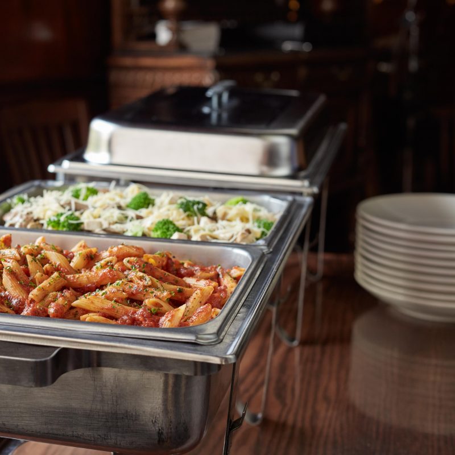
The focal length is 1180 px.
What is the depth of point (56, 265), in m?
1.072
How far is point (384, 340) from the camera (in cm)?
138.3
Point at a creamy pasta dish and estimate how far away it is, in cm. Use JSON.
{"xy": [142, 215], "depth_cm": 129.0}
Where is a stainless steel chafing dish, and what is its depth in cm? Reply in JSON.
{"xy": [220, 197], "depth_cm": 137.8}
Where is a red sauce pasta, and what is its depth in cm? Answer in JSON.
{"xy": [73, 283], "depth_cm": 104.2}
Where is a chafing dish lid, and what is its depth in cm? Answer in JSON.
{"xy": [210, 129], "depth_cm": 145.4}
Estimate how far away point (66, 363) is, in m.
0.912
